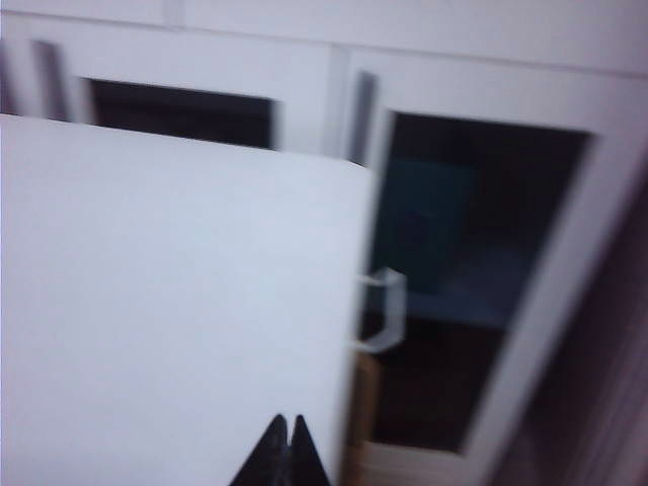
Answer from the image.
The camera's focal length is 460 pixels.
Query: What distance separates the spot at pixel (x=154, y=153) from the camera?
(A) 0.518 m
(B) 0.333 m
Result: (A) 0.518 m
Query: Need the farther of the spot at pixel (x=579, y=265) and the spot at pixel (x=234, y=24) from the camera.
(A) the spot at pixel (x=234, y=24)
(B) the spot at pixel (x=579, y=265)
Result: (B) the spot at pixel (x=579, y=265)
Query: Tell me the distance from the viewpoint to the spot at pixel (x=475, y=467).
(A) 0.486 m
(B) 0.248 m
(C) 0.127 m
(D) 0.951 m
Result: (D) 0.951 m
Query: what depth is the spot at pixel (x=110, y=455) at
(A) 0.055 m
(B) 0.087 m
(C) 0.216 m
(D) 0.137 m
Result: (C) 0.216 m
Query: What's the distance from my viewpoint to the spot at pixel (x=353, y=125)?
(A) 0.591 m
(B) 1.012 m
Result: (A) 0.591 m
